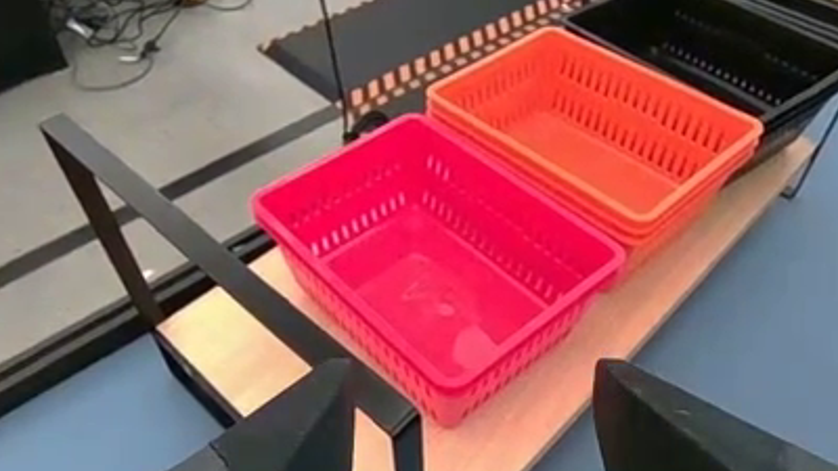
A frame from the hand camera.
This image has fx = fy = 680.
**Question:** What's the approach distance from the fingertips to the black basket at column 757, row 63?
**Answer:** 38.7 centimeters

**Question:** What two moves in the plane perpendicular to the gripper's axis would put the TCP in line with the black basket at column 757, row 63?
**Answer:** 22.4 centimeters to the right; 3.7 centimeters up

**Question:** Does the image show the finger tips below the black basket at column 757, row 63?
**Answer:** yes

